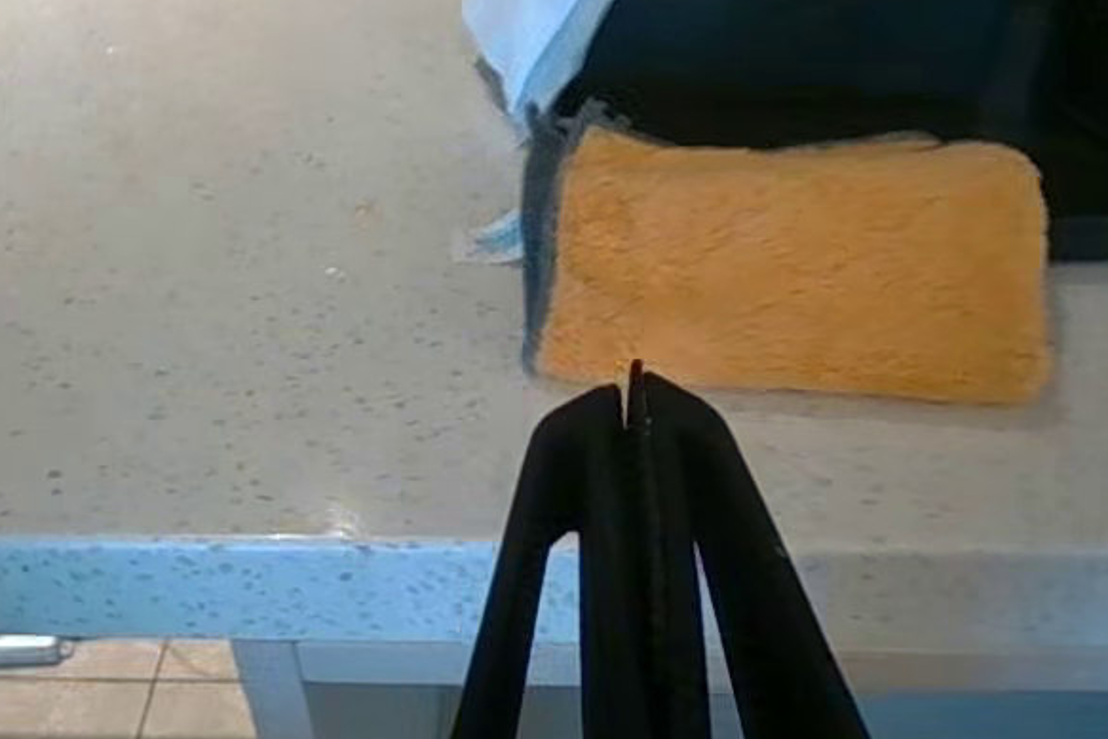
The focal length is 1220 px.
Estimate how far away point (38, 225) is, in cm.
39.6
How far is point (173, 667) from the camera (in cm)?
129.1
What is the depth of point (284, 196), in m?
0.404
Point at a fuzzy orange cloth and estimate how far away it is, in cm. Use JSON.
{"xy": [814, 268], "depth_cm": 33.9}
